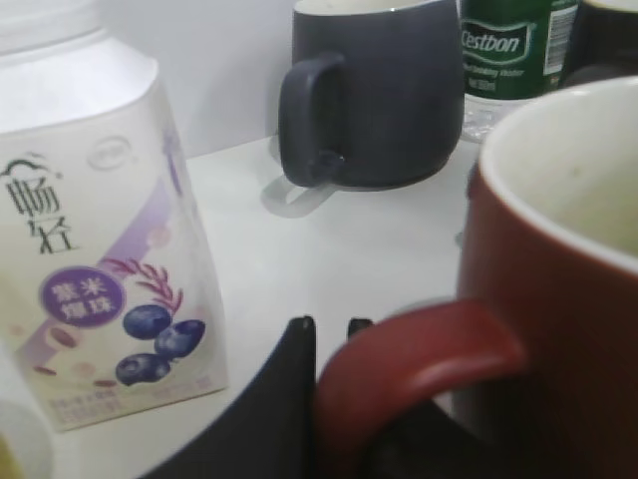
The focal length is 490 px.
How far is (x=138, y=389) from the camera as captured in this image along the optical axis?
143 millimetres

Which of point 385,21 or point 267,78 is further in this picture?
point 267,78

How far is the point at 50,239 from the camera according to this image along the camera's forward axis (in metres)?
0.113

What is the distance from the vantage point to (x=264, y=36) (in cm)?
29.5

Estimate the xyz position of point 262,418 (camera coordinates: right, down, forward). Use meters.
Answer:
(-0.009, 0.030, 0.076)

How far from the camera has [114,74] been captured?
112 millimetres

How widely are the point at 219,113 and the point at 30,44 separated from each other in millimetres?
201

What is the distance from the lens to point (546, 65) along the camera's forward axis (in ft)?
0.814

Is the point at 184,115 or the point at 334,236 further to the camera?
the point at 184,115

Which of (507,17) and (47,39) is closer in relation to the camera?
(47,39)

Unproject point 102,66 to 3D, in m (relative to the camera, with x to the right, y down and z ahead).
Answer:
(-0.049, -0.035, 0.111)

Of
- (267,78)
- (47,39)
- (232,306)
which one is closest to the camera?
(47,39)

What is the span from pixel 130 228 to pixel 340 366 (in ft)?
0.220

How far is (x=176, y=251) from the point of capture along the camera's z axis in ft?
0.415

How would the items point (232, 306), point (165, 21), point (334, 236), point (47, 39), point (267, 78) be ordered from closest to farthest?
point (47, 39), point (232, 306), point (334, 236), point (165, 21), point (267, 78)

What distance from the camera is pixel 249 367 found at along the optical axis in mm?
160

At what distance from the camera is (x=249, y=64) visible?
298 millimetres

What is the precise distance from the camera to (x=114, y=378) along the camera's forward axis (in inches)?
5.45

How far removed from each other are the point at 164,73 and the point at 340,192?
0.403 feet

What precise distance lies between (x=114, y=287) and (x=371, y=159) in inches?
5.65

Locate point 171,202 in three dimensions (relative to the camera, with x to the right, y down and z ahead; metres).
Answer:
(-0.037, -0.005, 0.123)

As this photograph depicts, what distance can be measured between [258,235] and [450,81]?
11.6cm

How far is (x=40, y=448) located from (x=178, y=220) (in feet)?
0.270
